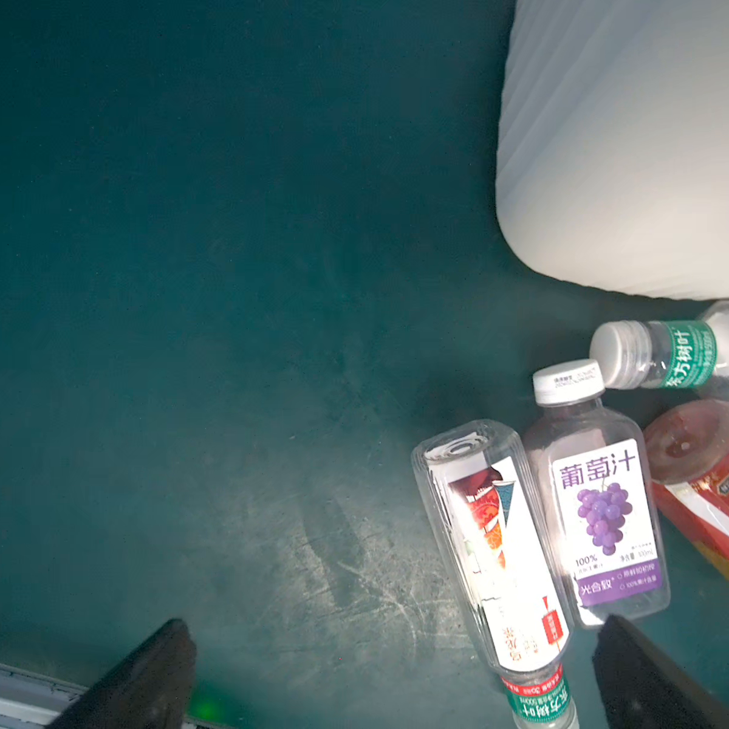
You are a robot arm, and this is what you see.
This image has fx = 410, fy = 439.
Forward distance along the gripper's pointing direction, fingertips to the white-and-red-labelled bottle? Estimated 9.4 cm.
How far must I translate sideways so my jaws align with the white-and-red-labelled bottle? Probably 5.3 cm right.
